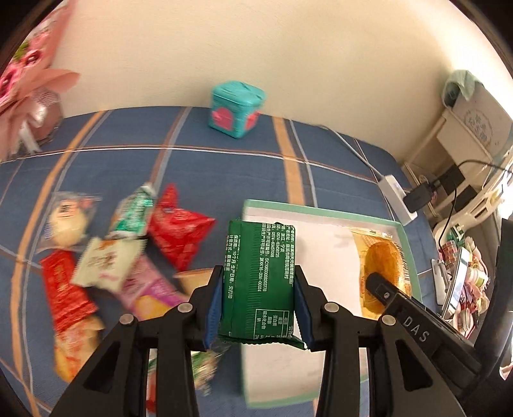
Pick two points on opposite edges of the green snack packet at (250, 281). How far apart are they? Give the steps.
True span: about 3.8 cm
Edges: (223, 279), (292, 285)
Span in pixels = sqrt((292 - 223)^2 + (285 - 279)^2) = 69 px
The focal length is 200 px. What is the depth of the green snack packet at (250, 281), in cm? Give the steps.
Distance from the camera = focal length * true span / span in pixels = 200 * 3.8 / 69 = 11.0 cm
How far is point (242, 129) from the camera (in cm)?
32.1
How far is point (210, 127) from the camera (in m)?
0.33
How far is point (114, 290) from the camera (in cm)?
13.1
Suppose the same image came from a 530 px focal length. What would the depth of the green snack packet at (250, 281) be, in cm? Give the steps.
Distance from the camera = focal length * true span / span in pixels = 530 * 3.8 / 69 = 29.2 cm
